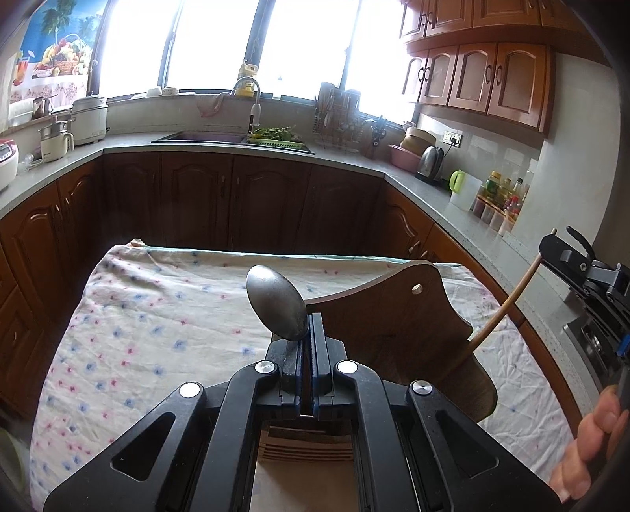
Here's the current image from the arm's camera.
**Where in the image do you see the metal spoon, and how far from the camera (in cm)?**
(278, 301), 9.4 cm

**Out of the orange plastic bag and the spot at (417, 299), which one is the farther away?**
I can't spot any orange plastic bag.

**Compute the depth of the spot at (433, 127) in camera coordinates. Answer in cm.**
Approximately 140.7 cm.

